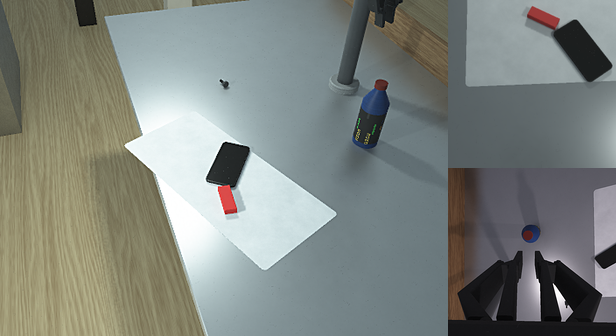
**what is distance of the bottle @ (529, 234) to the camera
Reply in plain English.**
The camera is 280 mm from the bottle @ (529, 234).

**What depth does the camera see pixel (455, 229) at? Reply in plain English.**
Depth: 441 mm.

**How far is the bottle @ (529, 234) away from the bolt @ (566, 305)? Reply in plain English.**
approx 468 mm

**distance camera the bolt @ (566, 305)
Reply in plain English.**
The bolt @ (566, 305) sits about 522 mm away.

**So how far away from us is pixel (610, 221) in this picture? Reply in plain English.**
About 404 mm.

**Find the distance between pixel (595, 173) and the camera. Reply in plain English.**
I'd say 367 mm.

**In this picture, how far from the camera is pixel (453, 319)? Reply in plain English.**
Around 589 mm.

